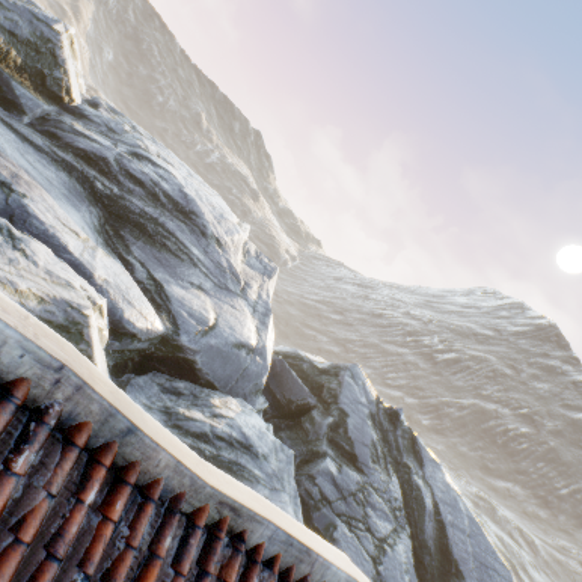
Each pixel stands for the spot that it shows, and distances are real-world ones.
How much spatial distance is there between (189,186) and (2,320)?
67.9ft

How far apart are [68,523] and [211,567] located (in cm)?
96

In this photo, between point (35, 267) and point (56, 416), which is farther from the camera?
point (35, 267)

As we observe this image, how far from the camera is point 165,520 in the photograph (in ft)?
8.65

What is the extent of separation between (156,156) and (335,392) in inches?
531

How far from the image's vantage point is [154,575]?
2.52 meters

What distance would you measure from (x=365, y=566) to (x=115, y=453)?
16.9 meters

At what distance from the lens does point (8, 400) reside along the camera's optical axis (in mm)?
1991

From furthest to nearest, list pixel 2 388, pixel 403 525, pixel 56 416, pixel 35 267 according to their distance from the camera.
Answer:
pixel 403 525, pixel 35 267, pixel 56 416, pixel 2 388

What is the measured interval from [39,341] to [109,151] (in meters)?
18.2

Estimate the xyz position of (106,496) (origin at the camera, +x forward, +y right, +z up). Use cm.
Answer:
(239, -89, -96)

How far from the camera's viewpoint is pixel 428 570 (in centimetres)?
1967

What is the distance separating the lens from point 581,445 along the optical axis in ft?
285

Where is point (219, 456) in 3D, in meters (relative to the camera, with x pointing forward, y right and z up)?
(14.58, -2.14, -4.66)

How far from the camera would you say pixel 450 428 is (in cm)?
8244

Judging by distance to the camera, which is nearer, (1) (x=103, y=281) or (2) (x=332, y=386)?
(1) (x=103, y=281)

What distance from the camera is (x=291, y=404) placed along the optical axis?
22291mm

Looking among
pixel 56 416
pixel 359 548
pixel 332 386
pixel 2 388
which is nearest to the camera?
pixel 2 388

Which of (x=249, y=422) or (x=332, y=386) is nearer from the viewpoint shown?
(x=249, y=422)

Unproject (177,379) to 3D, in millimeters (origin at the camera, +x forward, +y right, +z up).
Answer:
(16356, -3858, -2838)

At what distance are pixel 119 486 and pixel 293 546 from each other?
141cm

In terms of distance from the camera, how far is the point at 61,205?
46.7ft

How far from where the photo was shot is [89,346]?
1023 cm
